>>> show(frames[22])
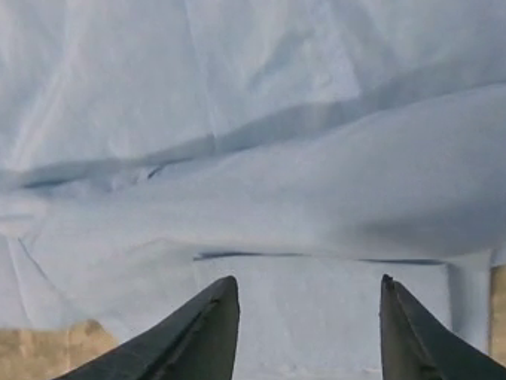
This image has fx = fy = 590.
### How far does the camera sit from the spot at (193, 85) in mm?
about 236mm

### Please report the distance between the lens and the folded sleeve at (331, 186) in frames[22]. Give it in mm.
about 200mm

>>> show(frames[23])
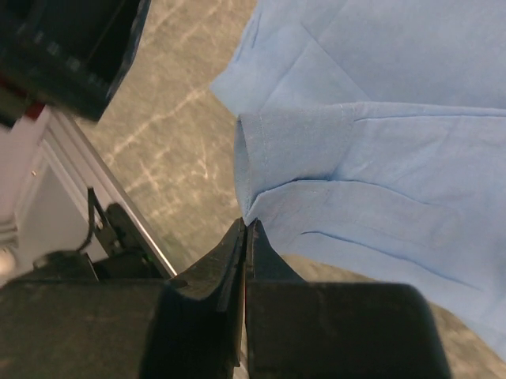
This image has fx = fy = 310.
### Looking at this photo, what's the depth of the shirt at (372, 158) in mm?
about 228mm

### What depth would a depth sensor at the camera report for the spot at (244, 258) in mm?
about 98mm

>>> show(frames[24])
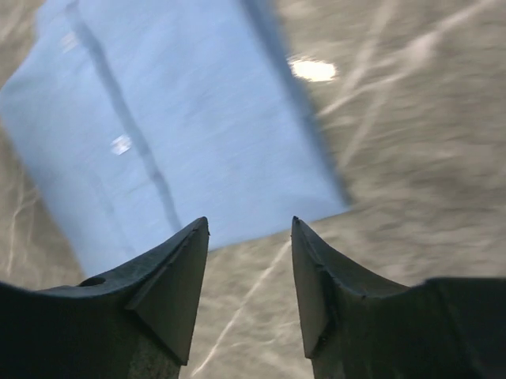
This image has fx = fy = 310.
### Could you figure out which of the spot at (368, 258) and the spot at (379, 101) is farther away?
the spot at (368, 258)

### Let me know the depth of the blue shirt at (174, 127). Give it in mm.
about 216mm

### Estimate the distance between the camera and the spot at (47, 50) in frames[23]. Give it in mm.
about 71mm

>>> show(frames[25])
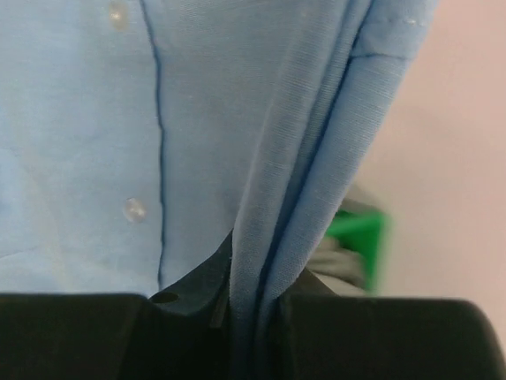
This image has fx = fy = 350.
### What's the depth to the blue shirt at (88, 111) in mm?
about 231mm

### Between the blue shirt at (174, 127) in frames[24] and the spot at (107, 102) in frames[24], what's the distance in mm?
about 62mm

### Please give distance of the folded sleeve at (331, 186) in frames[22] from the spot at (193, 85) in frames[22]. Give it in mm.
about 73mm

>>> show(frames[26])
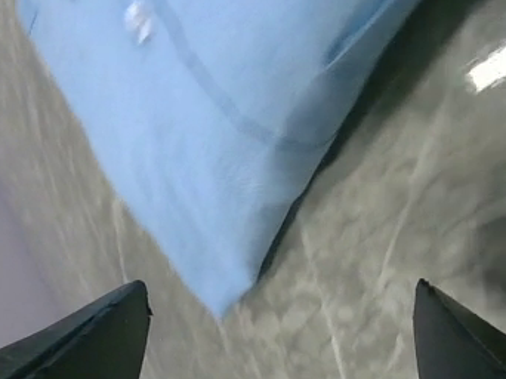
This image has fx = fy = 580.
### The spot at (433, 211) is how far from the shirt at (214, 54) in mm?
about 72mm

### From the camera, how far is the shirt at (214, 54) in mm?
about 158mm

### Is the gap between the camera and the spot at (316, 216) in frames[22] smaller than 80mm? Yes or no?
no

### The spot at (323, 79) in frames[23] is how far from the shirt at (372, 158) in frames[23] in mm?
about 96mm

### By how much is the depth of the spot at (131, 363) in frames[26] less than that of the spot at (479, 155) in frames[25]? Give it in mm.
203mm

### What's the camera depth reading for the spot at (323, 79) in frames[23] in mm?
about 280mm

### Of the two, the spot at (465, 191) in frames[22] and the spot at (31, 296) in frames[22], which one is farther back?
the spot at (31, 296) in frames[22]

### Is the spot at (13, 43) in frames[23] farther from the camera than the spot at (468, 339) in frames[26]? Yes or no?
no

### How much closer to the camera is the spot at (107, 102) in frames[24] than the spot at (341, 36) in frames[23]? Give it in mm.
35mm

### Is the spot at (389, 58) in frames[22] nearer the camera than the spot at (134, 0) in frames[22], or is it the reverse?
the spot at (389, 58) in frames[22]

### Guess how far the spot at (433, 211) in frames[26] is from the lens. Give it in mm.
about 152mm

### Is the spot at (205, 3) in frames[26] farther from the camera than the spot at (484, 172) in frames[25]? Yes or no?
no

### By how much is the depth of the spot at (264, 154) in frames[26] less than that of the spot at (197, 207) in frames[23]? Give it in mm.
205mm

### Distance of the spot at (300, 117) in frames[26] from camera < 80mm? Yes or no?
no

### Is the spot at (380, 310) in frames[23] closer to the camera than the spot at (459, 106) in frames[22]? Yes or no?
yes

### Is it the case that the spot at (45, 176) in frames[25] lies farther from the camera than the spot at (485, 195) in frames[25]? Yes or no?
no

